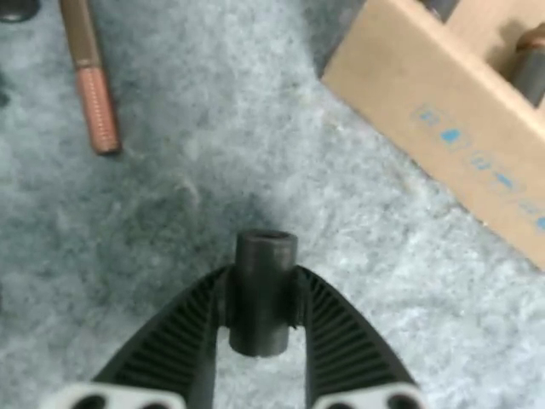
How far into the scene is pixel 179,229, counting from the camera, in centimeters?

About 12.8 cm from the camera.

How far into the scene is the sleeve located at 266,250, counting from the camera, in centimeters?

About 10.6 cm from the camera.

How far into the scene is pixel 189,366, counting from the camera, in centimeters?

About 8.4 cm from the camera.

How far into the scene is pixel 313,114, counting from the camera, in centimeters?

About 14.3 cm from the camera.

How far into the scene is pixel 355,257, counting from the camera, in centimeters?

About 13.8 cm from the camera.

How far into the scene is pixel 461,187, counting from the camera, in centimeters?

About 14.2 cm from the camera.

